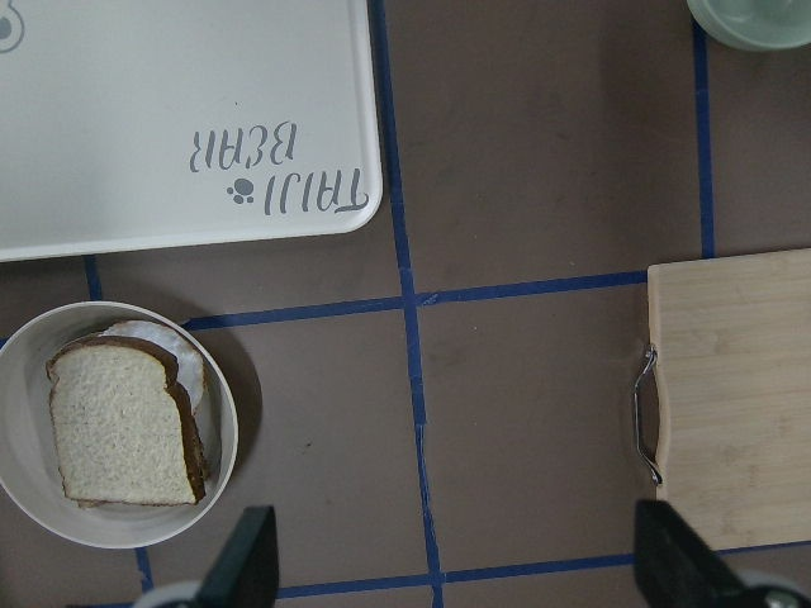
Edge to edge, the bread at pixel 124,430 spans 0.11 m.
